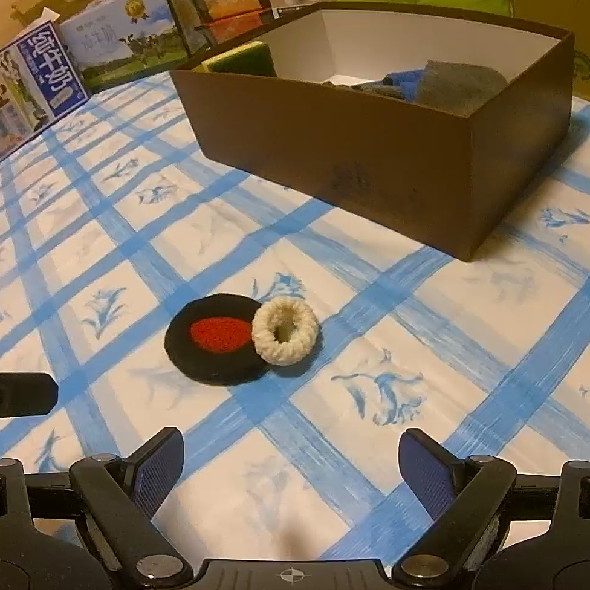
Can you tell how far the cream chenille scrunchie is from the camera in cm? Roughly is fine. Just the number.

29

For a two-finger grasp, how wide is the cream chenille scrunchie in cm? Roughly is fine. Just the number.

4

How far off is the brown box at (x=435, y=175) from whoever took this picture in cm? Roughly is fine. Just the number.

27

